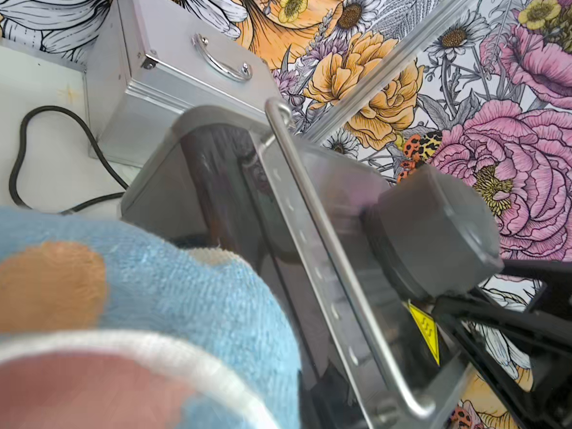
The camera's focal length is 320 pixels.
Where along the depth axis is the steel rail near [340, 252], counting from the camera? It's about 11.9 cm away.
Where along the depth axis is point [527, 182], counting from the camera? It's about 64.8 cm away.
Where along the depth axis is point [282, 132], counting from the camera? It's about 14.1 cm away.
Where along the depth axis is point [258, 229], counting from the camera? It's about 13.4 cm away.
